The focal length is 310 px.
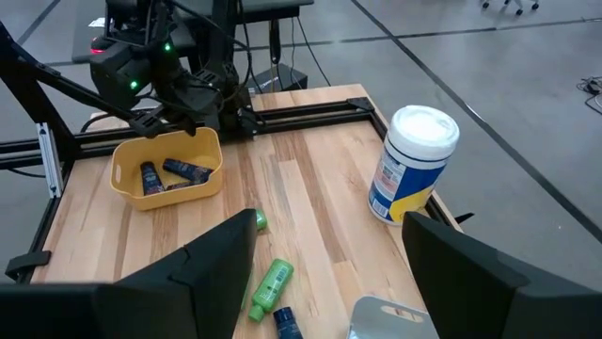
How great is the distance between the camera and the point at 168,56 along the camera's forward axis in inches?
18.62

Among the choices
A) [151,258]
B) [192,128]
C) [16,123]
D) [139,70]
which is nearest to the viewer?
[139,70]

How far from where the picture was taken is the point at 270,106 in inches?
33.80

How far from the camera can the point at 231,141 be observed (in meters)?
0.76

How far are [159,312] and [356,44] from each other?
3.59 meters

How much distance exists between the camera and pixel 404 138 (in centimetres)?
47.1

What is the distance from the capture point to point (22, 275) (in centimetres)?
51.3

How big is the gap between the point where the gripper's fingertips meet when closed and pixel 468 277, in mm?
48

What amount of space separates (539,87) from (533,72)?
29.5 cm

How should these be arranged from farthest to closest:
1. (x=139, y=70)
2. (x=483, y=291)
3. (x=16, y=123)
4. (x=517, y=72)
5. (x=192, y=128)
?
(x=517, y=72) > (x=16, y=123) > (x=192, y=128) > (x=139, y=70) > (x=483, y=291)

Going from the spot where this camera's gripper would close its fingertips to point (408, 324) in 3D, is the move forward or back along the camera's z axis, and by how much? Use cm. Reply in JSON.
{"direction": "forward", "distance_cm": 32.9}

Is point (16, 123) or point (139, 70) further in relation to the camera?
point (16, 123)

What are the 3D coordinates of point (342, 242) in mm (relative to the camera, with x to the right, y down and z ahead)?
(76, 130, 575)

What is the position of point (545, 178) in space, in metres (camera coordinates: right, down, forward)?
(1.634, 0.035, 2.050)

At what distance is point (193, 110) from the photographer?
51.8cm

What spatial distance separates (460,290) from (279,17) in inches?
46.87

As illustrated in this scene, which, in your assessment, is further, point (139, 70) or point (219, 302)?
point (139, 70)

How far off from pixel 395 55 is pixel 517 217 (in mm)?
2037

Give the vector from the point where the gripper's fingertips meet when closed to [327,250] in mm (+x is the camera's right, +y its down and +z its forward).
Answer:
(36, 122, 454)

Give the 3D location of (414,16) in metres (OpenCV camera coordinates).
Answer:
(1.443, -2.021, 3.937)

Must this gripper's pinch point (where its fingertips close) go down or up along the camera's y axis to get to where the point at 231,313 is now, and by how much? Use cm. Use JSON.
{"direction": "down", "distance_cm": 2.0}

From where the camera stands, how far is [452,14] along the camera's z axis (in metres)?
4.03

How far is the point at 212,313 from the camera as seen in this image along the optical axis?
70mm

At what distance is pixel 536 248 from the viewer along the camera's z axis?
1672 millimetres

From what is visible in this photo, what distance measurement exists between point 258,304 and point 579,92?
142.79 inches

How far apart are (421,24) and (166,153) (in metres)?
4.00

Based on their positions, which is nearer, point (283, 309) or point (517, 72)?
point (283, 309)
